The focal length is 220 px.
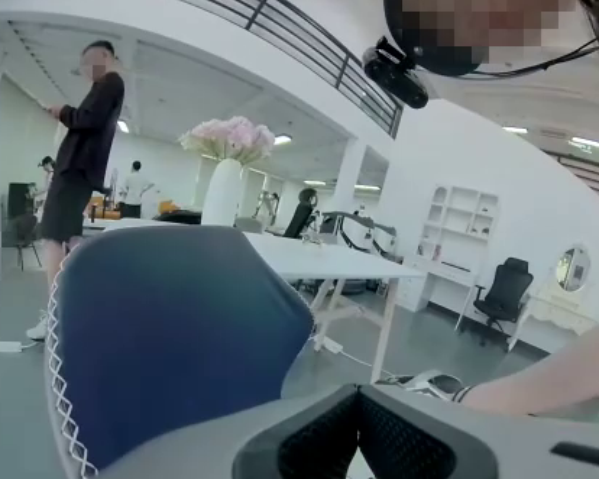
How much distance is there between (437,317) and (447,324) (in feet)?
0.672

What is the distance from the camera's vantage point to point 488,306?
179.9 centimetres

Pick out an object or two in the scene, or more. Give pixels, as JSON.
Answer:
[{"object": "backrest", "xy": [174, 335]}, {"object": "person", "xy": [81, 130]}]

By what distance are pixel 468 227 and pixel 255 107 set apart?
3.695m

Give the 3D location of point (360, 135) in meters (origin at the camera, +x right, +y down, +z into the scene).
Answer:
(0.903, -1.681, 3.278)

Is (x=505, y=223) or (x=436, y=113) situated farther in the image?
(x=436, y=113)

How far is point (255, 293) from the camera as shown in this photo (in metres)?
0.356

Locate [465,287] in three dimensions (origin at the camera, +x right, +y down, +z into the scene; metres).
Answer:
(2.279, 0.603, 2.401)

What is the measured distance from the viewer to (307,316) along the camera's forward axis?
421 mm

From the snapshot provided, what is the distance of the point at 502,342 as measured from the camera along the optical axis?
1.691 metres

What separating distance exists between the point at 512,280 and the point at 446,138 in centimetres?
237.5

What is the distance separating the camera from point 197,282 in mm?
305

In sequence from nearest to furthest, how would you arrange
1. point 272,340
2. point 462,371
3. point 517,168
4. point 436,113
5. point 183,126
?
point 272,340 → point 462,371 → point 517,168 → point 436,113 → point 183,126

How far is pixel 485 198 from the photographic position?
2.260 metres

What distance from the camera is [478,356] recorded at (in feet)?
4.683

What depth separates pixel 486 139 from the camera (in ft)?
7.757

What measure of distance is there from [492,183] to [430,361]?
256.3cm

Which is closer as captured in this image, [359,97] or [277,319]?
[277,319]
